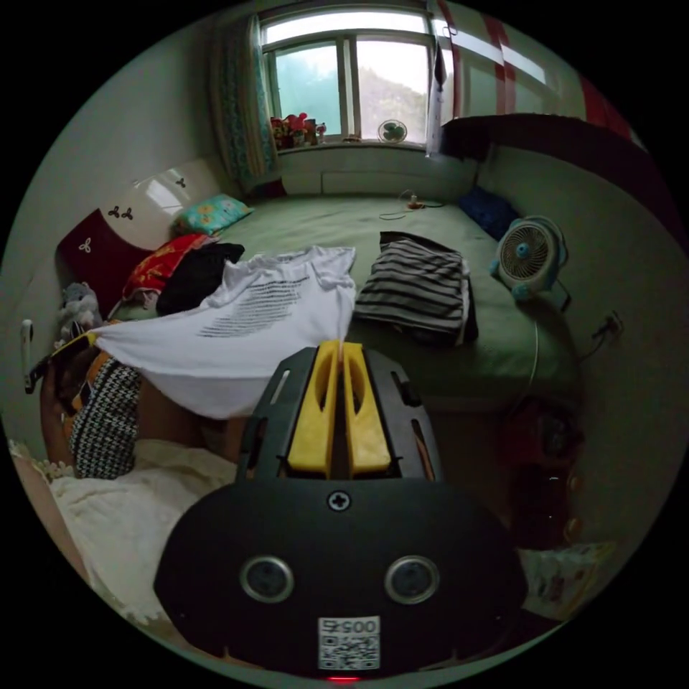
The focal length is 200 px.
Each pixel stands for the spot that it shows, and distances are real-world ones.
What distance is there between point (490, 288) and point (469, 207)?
112.6 cm

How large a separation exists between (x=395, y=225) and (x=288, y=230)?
0.64m

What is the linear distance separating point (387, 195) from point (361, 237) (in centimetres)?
111.5

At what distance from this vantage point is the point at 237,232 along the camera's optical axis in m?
1.19

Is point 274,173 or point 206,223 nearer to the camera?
point 206,223

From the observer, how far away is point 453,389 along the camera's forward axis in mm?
521

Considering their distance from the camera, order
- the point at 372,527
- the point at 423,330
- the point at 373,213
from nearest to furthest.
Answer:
the point at 372,527 < the point at 423,330 < the point at 373,213

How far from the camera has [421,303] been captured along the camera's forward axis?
505 millimetres

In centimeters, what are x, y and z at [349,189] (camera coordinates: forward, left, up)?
(163.8, -7.0, 159.2)

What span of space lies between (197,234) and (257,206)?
2.695 ft

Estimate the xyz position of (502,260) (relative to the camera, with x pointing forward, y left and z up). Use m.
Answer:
(0.624, -0.663, 0.364)

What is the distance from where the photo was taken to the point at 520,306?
567mm

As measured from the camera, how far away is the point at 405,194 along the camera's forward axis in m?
1.54

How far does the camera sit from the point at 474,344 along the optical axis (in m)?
0.51

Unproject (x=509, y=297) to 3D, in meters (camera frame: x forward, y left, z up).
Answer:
(0.597, -0.640, 0.198)

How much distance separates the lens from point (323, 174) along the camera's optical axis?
1542mm

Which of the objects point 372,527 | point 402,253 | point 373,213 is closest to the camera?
point 372,527

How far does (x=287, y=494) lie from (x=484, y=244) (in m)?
1.34

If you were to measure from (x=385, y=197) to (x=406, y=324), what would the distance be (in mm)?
1659

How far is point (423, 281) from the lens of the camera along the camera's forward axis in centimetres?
52.6

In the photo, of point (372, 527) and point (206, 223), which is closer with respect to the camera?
point (372, 527)

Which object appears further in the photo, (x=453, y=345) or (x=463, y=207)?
(x=463, y=207)

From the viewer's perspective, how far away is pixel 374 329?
55.8 centimetres
